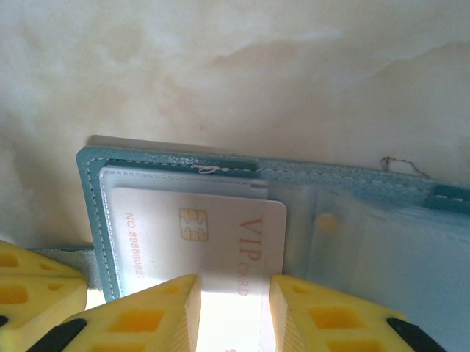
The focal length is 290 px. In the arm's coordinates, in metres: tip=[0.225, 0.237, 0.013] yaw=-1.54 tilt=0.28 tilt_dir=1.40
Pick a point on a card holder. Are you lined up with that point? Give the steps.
Card holder: pixel (330, 177)
Spot straight below the gripper: (238, 284)
Gap right in the picture ≈ 0.024 m
Gap up in the picture ≈ 0.039 m
Picture right, in the arm's axes = (cos(yaw), sin(yaw)) = (cos(-1.54), sin(-1.54)) = (0.031, -1.000)
Picture up, in the arm's axes = (-sin(yaw), cos(yaw)) = (1.000, 0.031)
Move = gap right × picture right + gap up × picture up = 0.024 × (0.031, -1.000) + 0.039 × (1.000, 0.031) = (0.040, -0.023) m
New position = tip + move = (0.225, 0.237) + (0.040, -0.023) = (0.265, 0.214) m
Length of the move = √(0.040² + (-0.023)²) = 0.046 m
Lined up (within 0.02 m)? 0.046 ≥ 0.02, so no
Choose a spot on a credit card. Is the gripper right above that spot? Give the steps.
Credit card: pixel (219, 226)
Spot straight below the gripper: (238, 284)
Gap right in the picture ≈ -0.005 m
Gap up in the picture ≈ 0.021 m
Picture right, in the arm's axes = (cos(yaw), sin(yaw)) = (cos(-1.54), sin(-1.54)) = (0.031, -1.000)
Picture up, in the arm's axes = (-sin(yaw), cos(yaw)) = (1.000, 0.031)
Move = gap right × picture right + gap up × picture up = -0.005 × (0.031, -1.000) + 0.021 × (1.000, 0.031) = (0.021, 0.006) m
New position = tip + move = (0.225, 0.237) + (0.021, 0.006) = (0.246, 0.243) m
Length of the move = √(0.021² + 0.006²) = 0.022 m
Lined up (within 0.02 m)? 0.022 ≥ 0.02, so no
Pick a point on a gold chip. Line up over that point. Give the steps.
Gold chip: pixel (193, 224)
Spot straight below the gripper: (238, 284)
Gap right in the picture ≈ -0.014 m
Gap up in the picture ≈ 0.021 m
Picture right, in the arm's axes = (cos(yaw), sin(yaw)) = (cos(-1.54), sin(-1.54)) = (0.031, -1.000)
Picture up, in the arm's axes = (-sin(yaw), cos(yaw)) = (1.000, 0.031)
Move = gap right × picture right + gap up × picture up = -0.014 × (0.031, -1.000) + 0.021 × (1.000, 0.031) = (0.021, 0.015) m
New position = tip + move = (0.225, 0.237) + (0.021, 0.015) = (0.246, 0.252) m
Length of the move = √(0.021² + 0.015²) = 0.026 m
Already lined up (within 0.02 m)? 0.026 ≥ 0.02, so no
